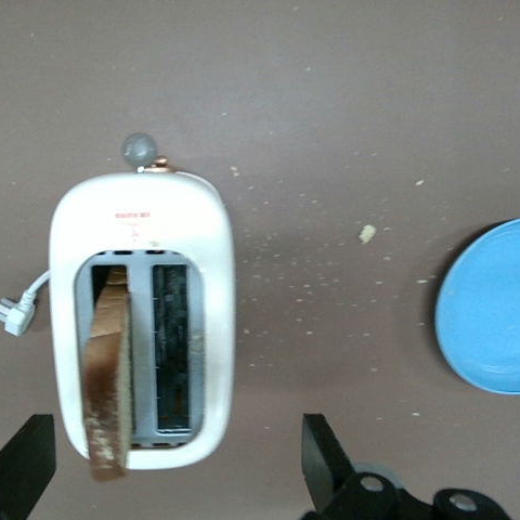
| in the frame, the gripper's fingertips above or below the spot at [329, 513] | above |
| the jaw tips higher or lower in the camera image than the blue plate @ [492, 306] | lower |
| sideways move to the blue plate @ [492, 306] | right: 32.7 cm |
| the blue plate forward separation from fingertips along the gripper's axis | 29.8 cm |
